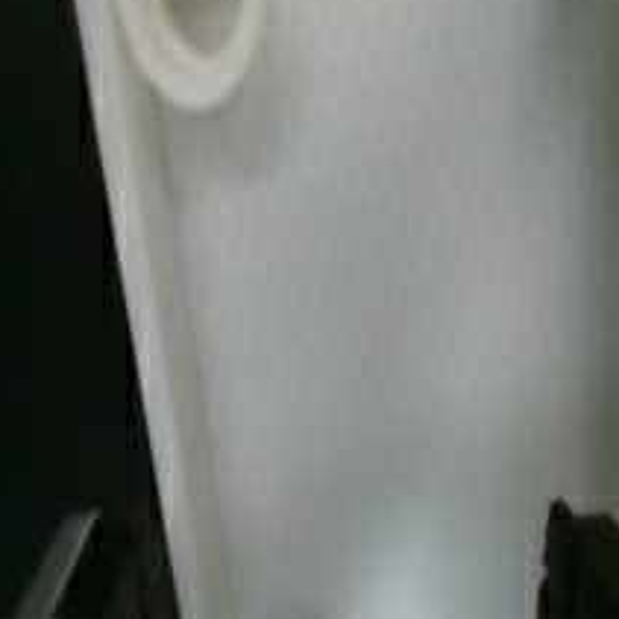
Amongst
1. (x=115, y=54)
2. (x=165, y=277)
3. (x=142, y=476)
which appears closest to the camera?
(x=115, y=54)

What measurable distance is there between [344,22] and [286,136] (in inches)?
0.99

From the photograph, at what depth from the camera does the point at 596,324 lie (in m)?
0.152

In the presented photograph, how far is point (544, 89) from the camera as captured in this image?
0.138 metres

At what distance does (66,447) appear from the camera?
0.157 metres

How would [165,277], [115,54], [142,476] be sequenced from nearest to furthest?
[115,54] → [165,277] → [142,476]

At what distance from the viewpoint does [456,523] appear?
0.534 feet

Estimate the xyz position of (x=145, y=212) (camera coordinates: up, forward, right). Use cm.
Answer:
(1.4, 12.4, -4.3)

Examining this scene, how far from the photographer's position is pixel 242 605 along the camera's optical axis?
0.166 metres

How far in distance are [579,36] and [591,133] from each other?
17mm

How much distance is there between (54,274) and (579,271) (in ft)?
0.547

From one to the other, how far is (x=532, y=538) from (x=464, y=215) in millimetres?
73

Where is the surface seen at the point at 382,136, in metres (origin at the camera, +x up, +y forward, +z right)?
(0.029, 0.139, 0.022)

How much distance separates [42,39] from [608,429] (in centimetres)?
19.2

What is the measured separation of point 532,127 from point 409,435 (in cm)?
6.7

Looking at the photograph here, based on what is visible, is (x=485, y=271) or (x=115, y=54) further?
(x=485, y=271)

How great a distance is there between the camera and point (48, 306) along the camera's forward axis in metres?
0.149

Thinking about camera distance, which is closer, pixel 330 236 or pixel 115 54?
pixel 115 54

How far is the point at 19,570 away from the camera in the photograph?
0.164 meters

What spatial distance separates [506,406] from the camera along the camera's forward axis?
156 mm

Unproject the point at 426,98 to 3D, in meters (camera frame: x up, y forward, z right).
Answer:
(0.036, 0.138, 0.035)

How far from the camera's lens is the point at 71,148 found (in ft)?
0.461
